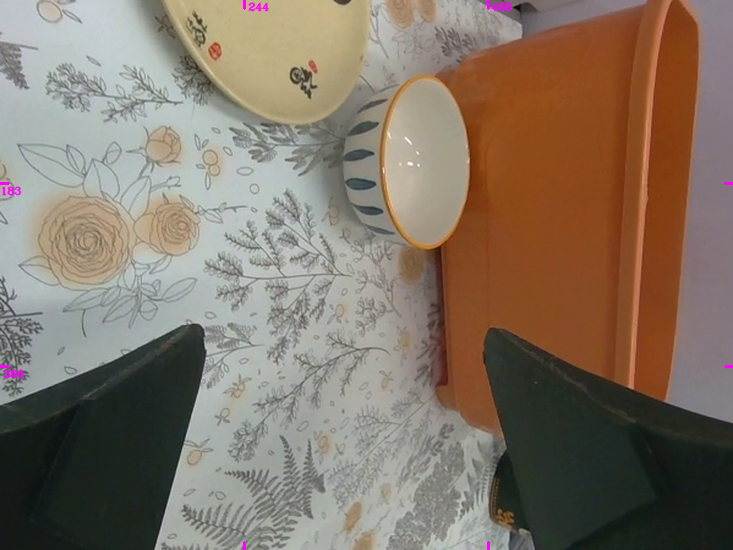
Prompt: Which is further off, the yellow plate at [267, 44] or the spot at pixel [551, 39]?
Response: spot at pixel [551, 39]

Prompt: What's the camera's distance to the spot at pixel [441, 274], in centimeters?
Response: 45.0

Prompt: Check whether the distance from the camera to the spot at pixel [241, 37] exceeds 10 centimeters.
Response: Yes.

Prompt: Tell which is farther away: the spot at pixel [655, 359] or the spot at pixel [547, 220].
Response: spot at pixel [655, 359]

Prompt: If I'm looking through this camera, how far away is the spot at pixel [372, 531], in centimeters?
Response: 39.8

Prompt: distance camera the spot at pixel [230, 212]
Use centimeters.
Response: 25.8

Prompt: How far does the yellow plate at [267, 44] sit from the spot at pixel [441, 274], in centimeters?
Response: 25.8

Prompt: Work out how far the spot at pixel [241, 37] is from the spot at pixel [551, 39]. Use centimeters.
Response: 21.7

